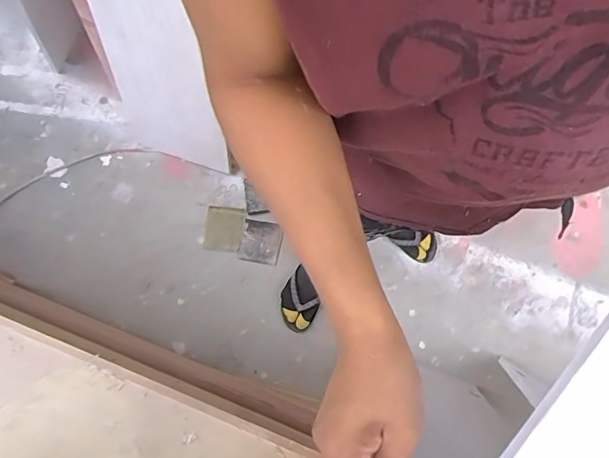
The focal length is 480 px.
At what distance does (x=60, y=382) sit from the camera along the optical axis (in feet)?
2.752

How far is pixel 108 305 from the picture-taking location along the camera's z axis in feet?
4.307

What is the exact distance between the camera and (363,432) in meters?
0.319

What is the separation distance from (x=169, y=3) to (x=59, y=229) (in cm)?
73.5

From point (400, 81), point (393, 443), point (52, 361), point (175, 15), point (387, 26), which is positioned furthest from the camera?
point (175, 15)

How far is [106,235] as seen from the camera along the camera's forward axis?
1.391 metres

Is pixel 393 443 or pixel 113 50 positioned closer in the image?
pixel 393 443

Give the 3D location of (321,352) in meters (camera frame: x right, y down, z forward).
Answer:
(0.047, 0.342, 1.325)

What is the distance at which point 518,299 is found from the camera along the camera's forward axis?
137.2 cm

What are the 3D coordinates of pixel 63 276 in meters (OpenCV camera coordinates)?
(-0.655, 0.129, 1.298)

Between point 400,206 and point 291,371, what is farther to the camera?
point 291,371

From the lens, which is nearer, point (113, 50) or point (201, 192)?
point (113, 50)

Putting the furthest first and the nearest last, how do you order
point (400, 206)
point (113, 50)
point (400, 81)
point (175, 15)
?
point (113, 50) > point (175, 15) > point (400, 206) > point (400, 81)

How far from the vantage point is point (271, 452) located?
820 mm

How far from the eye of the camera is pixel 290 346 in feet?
4.371

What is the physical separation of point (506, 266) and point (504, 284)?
0.055 meters

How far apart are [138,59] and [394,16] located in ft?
3.507

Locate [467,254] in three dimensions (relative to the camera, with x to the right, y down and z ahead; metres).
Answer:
(0.477, 0.076, 1.400)

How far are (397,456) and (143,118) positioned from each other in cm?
126.5

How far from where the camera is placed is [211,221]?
141.6 centimetres

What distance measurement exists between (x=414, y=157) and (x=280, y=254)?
1018 millimetres

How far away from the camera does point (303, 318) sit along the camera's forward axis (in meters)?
1.321

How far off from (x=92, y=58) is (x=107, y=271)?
2.670 feet
